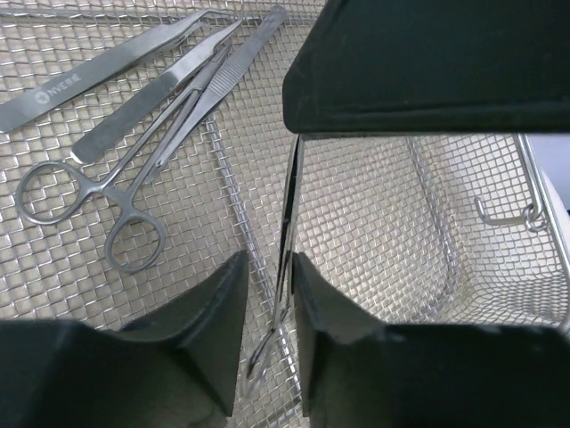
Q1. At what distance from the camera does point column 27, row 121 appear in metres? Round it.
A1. 0.13

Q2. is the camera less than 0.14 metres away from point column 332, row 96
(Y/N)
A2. Y

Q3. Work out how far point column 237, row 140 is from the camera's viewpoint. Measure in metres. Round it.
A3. 0.18

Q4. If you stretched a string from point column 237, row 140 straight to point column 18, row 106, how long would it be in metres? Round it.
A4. 0.09

